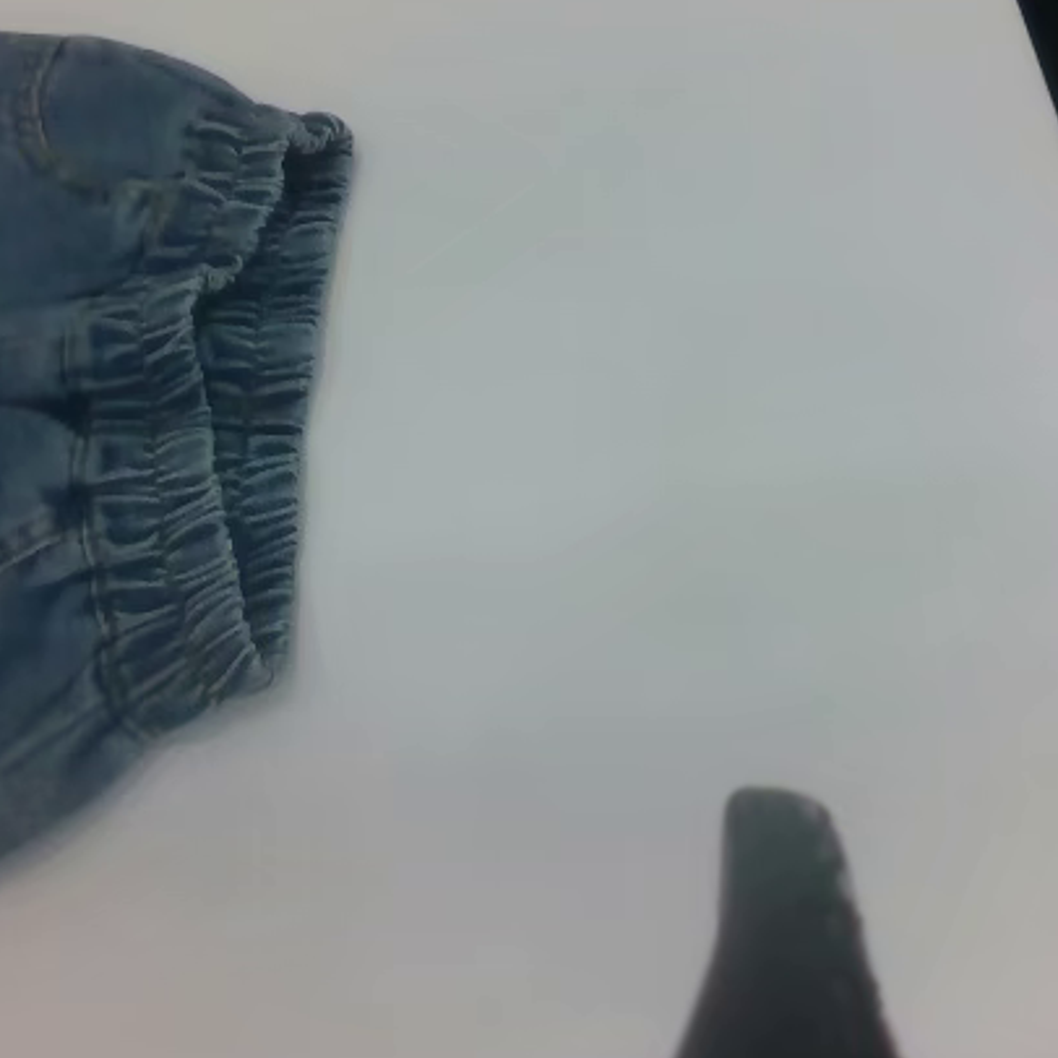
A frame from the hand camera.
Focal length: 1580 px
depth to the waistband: 48.8cm
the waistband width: 6.9cm
